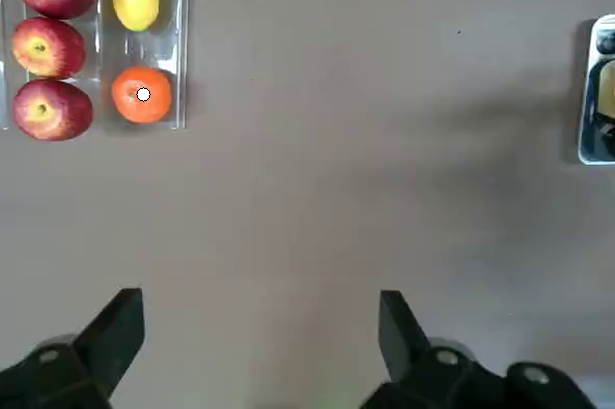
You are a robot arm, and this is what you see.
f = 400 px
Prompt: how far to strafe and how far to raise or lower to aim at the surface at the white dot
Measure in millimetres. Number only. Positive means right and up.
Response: (-177, 96)

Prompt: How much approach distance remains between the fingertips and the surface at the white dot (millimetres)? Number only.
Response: 364

